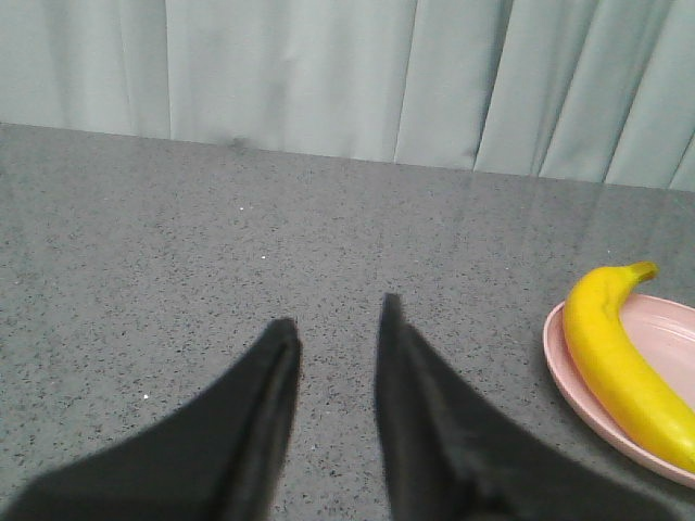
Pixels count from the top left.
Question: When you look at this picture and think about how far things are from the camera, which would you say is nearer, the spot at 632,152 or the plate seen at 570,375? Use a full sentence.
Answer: Looking at the spot at 632,152 and the plate seen at 570,375, the camera sits closer to the plate seen at 570,375.

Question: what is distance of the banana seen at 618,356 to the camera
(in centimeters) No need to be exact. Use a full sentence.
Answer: From the lens, the banana seen at 618,356 is about 38 centimeters away.

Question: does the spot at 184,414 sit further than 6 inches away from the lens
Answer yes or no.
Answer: No.

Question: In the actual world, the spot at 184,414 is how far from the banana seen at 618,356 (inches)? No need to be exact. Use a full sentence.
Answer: The direct distance between the spot at 184,414 and the banana seen at 618,356 works out to 15 inches.

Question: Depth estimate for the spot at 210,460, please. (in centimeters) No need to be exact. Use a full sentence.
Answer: Looking through the camera, the spot at 210,460 is about 7 centimeters away.

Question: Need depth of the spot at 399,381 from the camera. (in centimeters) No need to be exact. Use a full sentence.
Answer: The range from the camera to the spot at 399,381 is 10 centimeters.

